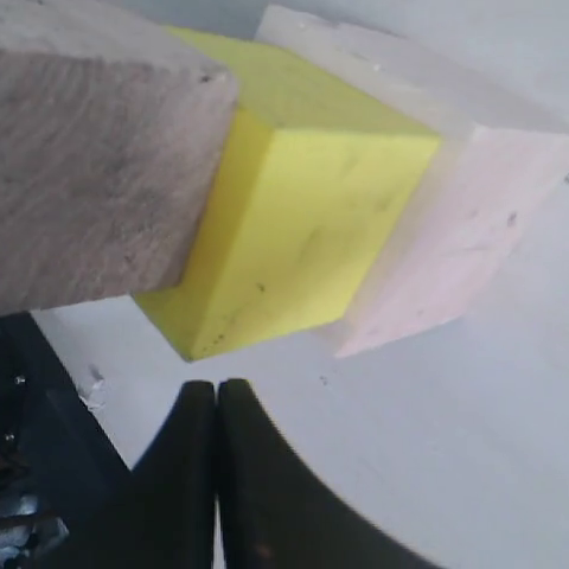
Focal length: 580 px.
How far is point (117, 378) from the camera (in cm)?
43.6
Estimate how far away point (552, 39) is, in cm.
19.3
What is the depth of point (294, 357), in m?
0.296
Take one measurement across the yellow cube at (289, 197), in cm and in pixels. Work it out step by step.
Real size ~ 7.6 cm
Opposite edges: (270, 338), (309, 63)
Size in pixels = sqrt((309 - 270)**2 + (338 - 63)**2) = 278 px
